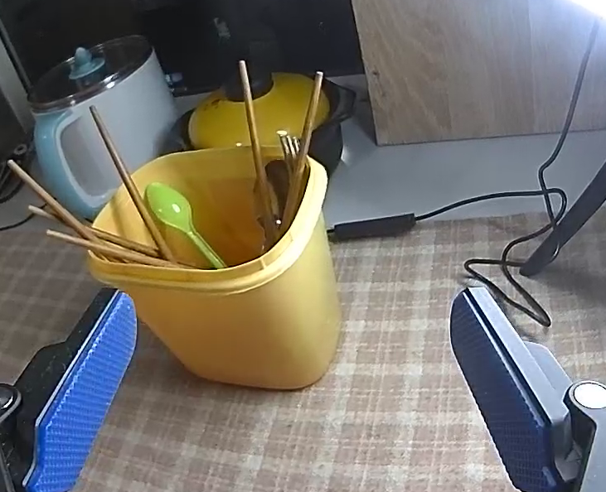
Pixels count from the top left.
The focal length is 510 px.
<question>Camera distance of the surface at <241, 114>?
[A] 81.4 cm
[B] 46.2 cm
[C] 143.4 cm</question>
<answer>B</answer>
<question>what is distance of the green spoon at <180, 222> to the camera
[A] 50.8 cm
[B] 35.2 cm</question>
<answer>B</answer>
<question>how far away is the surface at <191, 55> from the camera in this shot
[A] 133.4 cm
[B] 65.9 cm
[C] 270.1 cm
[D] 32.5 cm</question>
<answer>B</answer>
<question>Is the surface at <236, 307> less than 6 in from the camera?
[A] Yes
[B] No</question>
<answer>B</answer>
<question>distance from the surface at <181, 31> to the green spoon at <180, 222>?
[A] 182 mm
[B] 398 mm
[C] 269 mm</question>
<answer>B</answer>
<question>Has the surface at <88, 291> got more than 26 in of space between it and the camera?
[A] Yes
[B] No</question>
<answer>B</answer>
